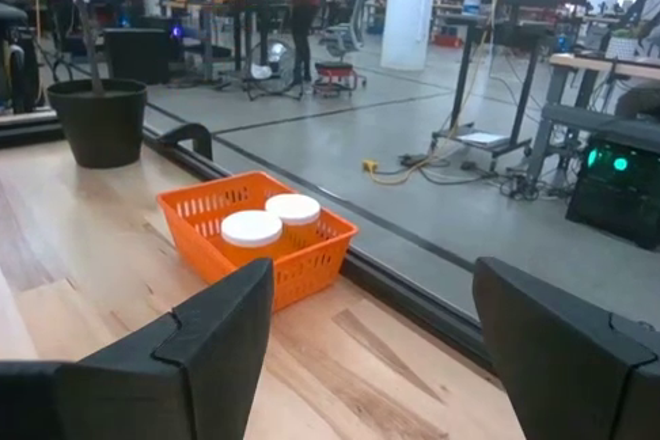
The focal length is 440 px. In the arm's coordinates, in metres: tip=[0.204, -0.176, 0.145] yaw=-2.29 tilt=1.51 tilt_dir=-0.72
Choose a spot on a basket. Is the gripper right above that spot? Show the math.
Basket: at (197, 207)
Going straight down, the gripper lands: below the image
Error right in the image ≈ -0.126 m
Error up in the image ≈ 0.284 m
Image right, in the arm's axes = (cos(yaw), sin(yaw)) = (cos(-2.29), sin(-2.29)) = (-0.659, -0.752)
Image up, in the arm's axes = (-sin(yaw), cos(yaw)) = (0.752, -0.659)
Move = error right × image right + error up × image up = -0.126 × (-0.659, -0.752) + 0.284 × (0.752, -0.659) = (0.297, -0.092) m
New position = tip + move = (0.204, -0.176) + (0.297, -0.092) = (0.501, -0.268) m
Distance to move = √(0.297² + (-0.092)²) = 0.311 m
Lined up (within 0.02 m)? 0.311 ≥ 0.02, so no
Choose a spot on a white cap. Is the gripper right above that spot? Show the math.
White cap: at (251, 228)
Going straight down, the gripper lands: below the image
Error right in the image ≈ -0.061 m
Error up in the image ≈ 0.198 m
Image right, in the arm's axes = (cos(yaw), sin(yaw)) = (cos(-2.29), sin(-2.29)) = (-0.659, -0.752)
Image up, in the arm's axes = (-sin(yaw), cos(yaw)) = (0.752, -0.659)
Move = error right × image right + error up × image up = -0.061 × (-0.659, -0.752) + 0.198 × (0.752, -0.659) = (0.189, -0.085) m
New position = tip + move = (0.204, -0.176) + (0.189, -0.085) = (0.393, -0.261) m
Distance to move = √(0.189² + (-0.085)²) = 0.207 m
Lined up (within 0.02 m)? 0.207 ≥ 0.02, so no
